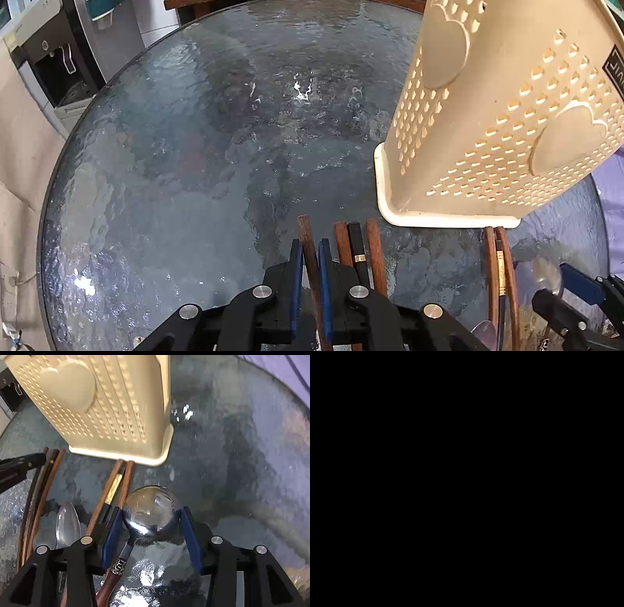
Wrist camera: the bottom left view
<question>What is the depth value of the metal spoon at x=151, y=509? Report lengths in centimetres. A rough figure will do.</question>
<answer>~11 cm.</answer>
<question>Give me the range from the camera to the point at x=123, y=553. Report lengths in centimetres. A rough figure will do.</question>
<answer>~12 cm.</answer>
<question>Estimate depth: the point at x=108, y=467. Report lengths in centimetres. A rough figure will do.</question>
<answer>~17 cm.</answer>
